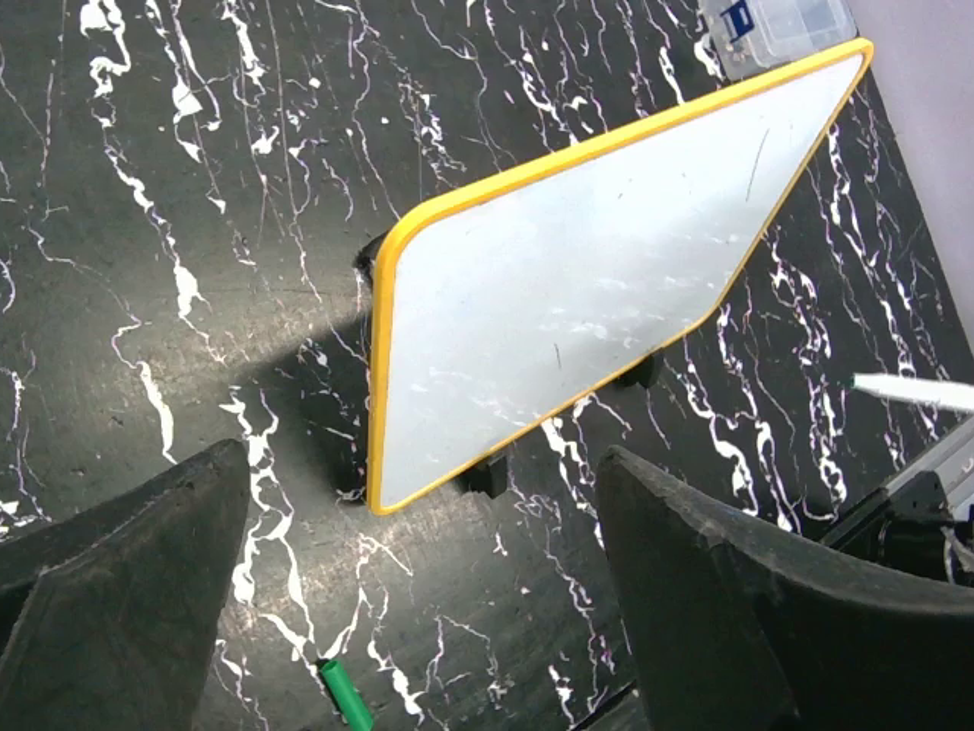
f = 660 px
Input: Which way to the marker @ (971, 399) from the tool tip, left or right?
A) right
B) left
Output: A
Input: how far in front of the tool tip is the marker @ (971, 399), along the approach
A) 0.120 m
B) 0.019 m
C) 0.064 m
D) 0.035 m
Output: C
